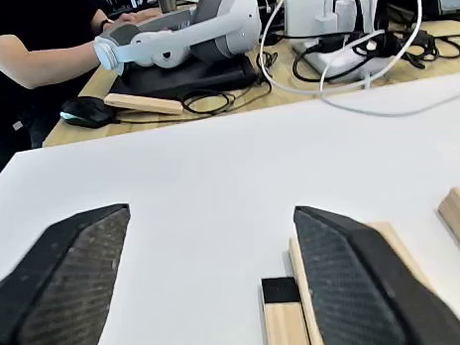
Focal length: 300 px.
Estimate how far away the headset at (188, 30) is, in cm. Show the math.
Physical size ≈ 28.2 cm
Edges: (99, 58), (257, 9)
Size in pixels = √((257 − 99)² + (58 − 9)²) = 165 px
Depth = focal length × physical size / size in pixels = 300 × 28.2 / 165 = 51.3 cm
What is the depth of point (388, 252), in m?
0.064
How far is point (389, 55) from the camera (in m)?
0.427
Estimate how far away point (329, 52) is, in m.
0.455
